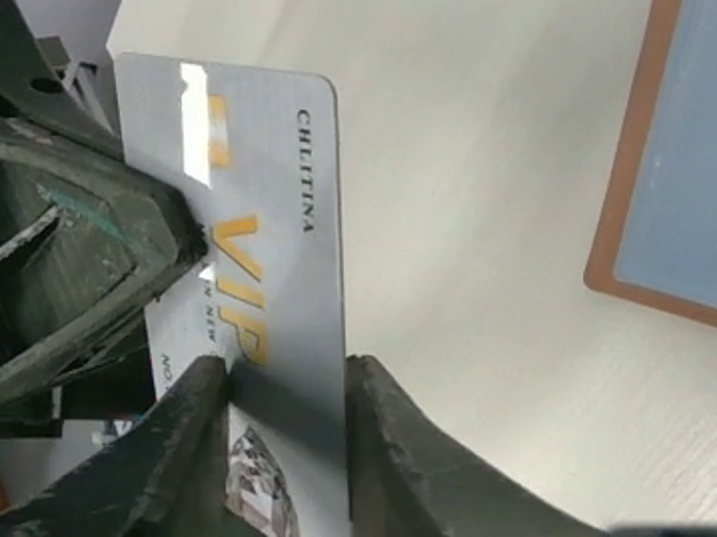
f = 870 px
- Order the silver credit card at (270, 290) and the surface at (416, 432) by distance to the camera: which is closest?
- the surface at (416, 432)
